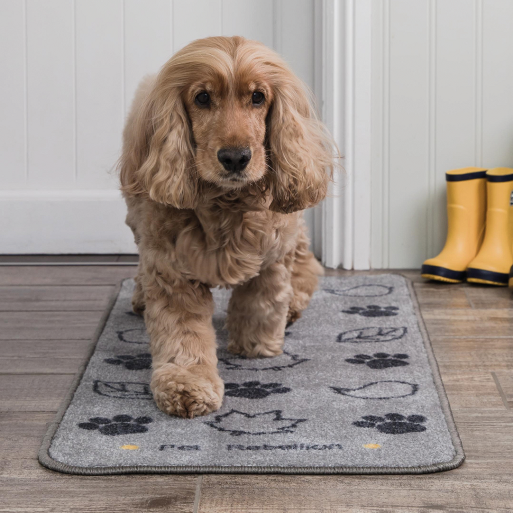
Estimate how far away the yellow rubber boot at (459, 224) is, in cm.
238.9
